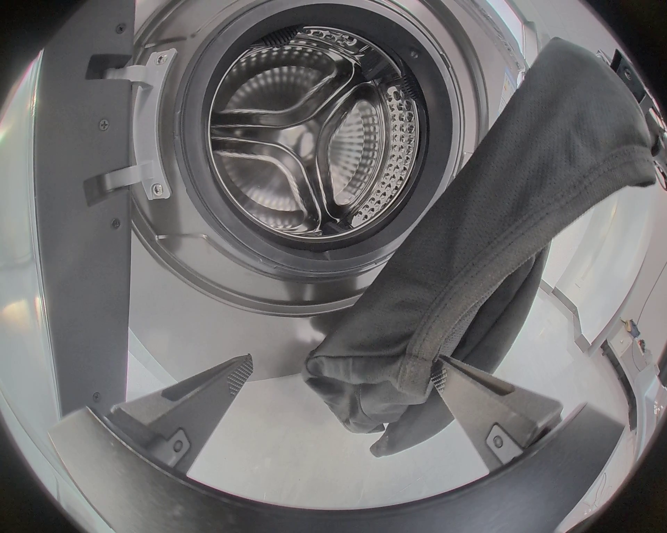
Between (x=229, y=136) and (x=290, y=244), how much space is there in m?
0.30

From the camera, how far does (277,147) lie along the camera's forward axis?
34.6cm

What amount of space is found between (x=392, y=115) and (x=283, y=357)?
2.011ft

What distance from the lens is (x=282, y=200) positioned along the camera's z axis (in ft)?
1.43

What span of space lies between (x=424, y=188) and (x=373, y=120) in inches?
12.53

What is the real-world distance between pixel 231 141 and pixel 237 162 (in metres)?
0.05

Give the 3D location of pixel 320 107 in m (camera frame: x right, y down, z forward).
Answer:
(-0.029, -0.358, 0.323)

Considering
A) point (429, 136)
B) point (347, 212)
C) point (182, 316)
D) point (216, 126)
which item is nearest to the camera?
point (182, 316)

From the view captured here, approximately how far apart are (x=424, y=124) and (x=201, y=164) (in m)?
0.30

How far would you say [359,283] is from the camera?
10.58 inches

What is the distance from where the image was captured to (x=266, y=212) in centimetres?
43.9

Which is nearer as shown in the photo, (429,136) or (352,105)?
(429,136)

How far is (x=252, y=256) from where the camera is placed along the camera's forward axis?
180 millimetres

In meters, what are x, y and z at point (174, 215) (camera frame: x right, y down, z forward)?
(-0.144, -0.046, 0.128)

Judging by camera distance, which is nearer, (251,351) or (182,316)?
(182,316)

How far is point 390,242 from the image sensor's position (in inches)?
9.78

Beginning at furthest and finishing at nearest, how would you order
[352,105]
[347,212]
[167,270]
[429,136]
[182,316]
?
[347,212], [352,105], [429,136], [182,316], [167,270]

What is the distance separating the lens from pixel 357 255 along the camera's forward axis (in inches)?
9.65

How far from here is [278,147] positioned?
348mm

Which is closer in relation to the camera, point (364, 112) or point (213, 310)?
point (213, 310)

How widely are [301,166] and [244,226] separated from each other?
0.957 feet

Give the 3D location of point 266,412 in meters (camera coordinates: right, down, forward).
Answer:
(-0.137, 0.306, 0.299)

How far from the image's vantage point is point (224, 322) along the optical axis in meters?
0.21
